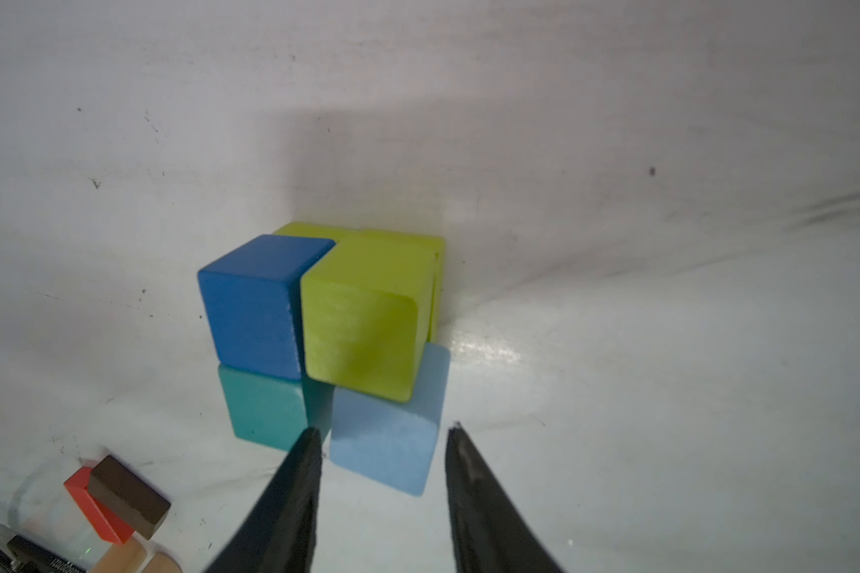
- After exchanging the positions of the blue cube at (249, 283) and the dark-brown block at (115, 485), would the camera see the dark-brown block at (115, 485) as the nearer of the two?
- Yes
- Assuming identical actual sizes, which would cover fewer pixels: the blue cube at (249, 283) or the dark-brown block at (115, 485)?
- The dark-brown block
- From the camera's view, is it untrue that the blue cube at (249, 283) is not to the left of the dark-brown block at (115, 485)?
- No
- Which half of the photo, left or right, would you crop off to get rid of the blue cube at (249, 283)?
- Left
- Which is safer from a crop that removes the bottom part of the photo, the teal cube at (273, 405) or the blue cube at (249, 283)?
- The blue cube
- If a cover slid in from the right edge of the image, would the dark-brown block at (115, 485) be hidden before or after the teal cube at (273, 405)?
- After
